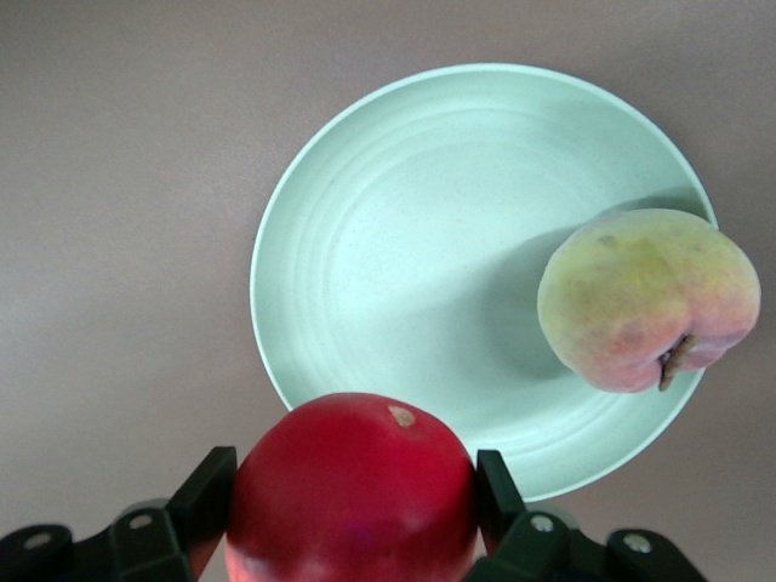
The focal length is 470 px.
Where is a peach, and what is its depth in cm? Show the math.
Position in the image: (649, 297)
Opposite edges: (560, 360), (725, 237)
Apparent size = √((725 − 560)² + (360 − 237)²) = 206 px
Physical size ≈ 7.9 cm
Depth = focal length × physical size ÷ apparent size = 470 × 7.9 ÷ 206 = 18.0 cm
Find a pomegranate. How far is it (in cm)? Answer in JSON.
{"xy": [353, 497], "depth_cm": 12.0}
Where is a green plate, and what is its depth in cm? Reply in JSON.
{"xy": [400, 243], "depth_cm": 24.4}
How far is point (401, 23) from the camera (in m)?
0.217
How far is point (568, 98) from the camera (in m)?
0.205
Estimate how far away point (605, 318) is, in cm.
17.9
